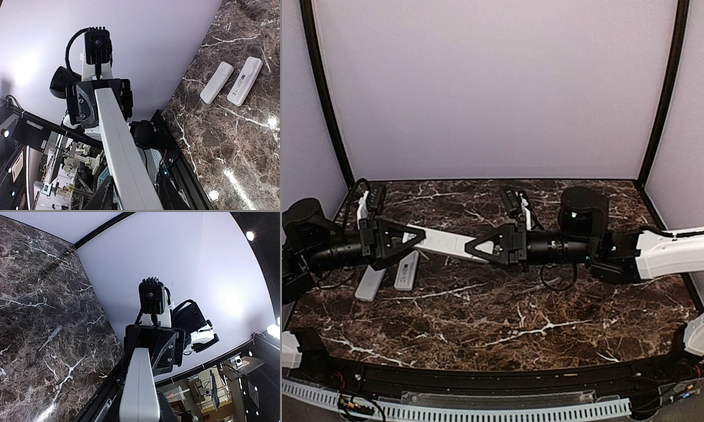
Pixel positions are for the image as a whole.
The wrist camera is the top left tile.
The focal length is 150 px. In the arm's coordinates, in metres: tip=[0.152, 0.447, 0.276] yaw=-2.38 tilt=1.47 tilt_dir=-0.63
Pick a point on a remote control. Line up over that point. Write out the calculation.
Remote control: pixel (118, 144)
Spot straight below the gripper: (261, 191)
Gap right in the picture: about 0.015 m (as if seen from straight overhead; perspective puts the point's pixel left of the landing spot)
Gap up in the picture: about 0.013 m
Picture right, in the arm's axes = (cos(yaw), sin(yaw)) = (cos(-2.38), sin(-2.38)) = (-0.724, -0.690)
Picture up, in the arm's axes = (-sin(yaw), cos(yaw)) = (0.690, -0.724)
Move = gap right * picture right + gap up * picture up = 0.015 * (-0.724, -0.690) + 0.013 * (0.690, -0.724) = (-0.002, -0.020) m
Goal = tip + move = (0.152, 0.447) + (-0.002, -0.020) = (0.150, 0.427) m
Length of the move = sqrt((-0.002)^2 + (-0.020)^2) = 0.02010 m
Lined up before moving (within 0.02 m)? 0.02010 >= 0.02, so no
